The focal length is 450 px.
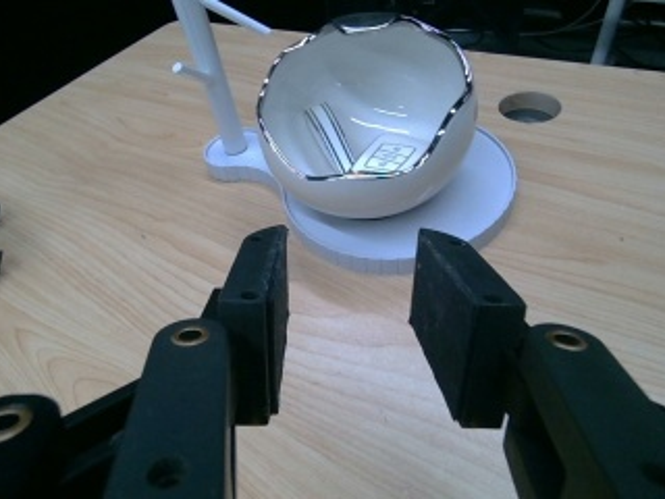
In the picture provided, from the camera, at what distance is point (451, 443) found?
0.22 m

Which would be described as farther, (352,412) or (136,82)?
(136,82)

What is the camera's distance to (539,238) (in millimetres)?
294

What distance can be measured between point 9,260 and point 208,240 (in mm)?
173

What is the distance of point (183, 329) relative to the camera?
71 millimetres

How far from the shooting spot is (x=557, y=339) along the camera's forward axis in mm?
72

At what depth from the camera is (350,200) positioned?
0.862 feet

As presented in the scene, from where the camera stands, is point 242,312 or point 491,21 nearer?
point 242,312

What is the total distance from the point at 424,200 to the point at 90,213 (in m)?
0.29

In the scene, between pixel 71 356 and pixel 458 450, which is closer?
pixel 458 450

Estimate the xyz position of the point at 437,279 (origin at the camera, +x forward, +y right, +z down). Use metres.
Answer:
(0.091, 0.021, 0.006)

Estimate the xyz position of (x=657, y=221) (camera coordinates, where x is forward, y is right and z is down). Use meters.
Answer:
(0.291, 0.205, -0.018)

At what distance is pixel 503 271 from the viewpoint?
0.919 feet

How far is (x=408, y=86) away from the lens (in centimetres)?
31.5

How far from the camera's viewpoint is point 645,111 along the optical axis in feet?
1.20

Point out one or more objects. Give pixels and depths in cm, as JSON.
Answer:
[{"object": "bowl", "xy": [364, 115], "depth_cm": 33.2}]

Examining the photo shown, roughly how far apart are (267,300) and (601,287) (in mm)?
250

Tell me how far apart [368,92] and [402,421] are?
0.23 metres
